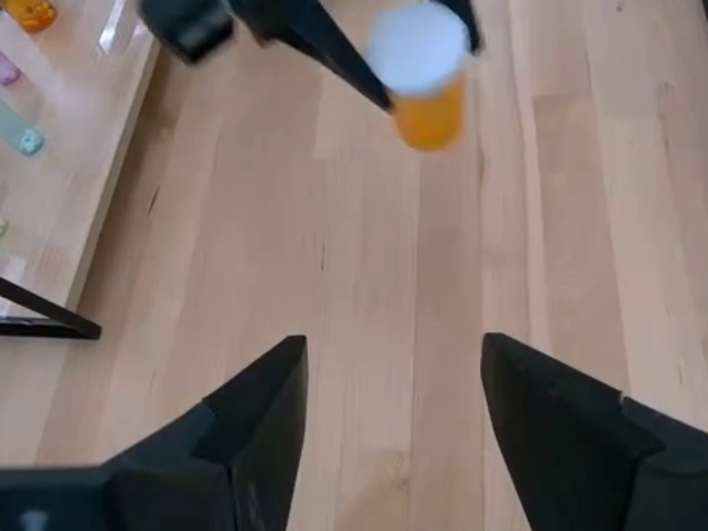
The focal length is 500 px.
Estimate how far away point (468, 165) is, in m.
0.410
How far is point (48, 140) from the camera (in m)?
0.442
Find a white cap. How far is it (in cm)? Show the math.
Position in the image: (420, 36)
Opposite edges: (370, 49), (468, 49)
Span in pixels = 468 − 370 = 98 px
Actual span ≈ 4.5 cm
Depth = focal length × actual span / span in pixels = 500 × 4.5 / 98 = 23.0 cm
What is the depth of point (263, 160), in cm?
44.9
